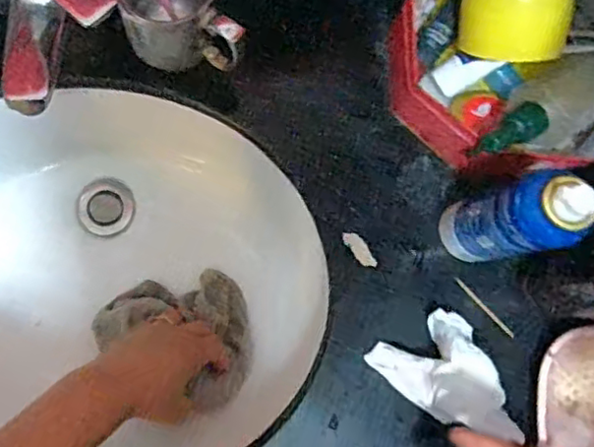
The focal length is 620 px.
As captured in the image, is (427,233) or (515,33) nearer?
(515,33)

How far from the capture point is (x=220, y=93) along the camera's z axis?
54.6 centimetres

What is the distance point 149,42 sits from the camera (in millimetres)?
460

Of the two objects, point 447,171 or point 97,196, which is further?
point 97,196

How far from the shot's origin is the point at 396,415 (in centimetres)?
50.8

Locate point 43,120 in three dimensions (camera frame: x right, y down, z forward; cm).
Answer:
(-25.6, -10.3, 59.8)

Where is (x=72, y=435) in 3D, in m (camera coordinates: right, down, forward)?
(-0.159, 0.149, 0.437)

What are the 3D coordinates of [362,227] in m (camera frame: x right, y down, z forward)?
(0.053, 0.003, 0.526)

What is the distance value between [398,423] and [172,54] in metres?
0.338

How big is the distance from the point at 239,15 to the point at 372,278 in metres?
0.252

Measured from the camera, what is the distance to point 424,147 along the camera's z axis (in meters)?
0.535

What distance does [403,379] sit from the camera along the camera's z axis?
1.641ft

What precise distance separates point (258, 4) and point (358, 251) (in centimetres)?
23.0

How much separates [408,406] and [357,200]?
16.6 cm

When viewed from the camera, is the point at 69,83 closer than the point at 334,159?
Yes

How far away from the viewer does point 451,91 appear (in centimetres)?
51.5

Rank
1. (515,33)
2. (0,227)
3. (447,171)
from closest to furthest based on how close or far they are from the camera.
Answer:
(515,33) < (447,171) < (0,227)

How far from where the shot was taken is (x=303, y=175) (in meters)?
0.543

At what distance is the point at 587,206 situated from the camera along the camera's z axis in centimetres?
38.0

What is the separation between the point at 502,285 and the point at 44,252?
17.57 inches

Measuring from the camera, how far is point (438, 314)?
49.8cm

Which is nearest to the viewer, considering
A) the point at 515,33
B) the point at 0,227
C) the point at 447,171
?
the point at 515,33

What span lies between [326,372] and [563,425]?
17.6 cm
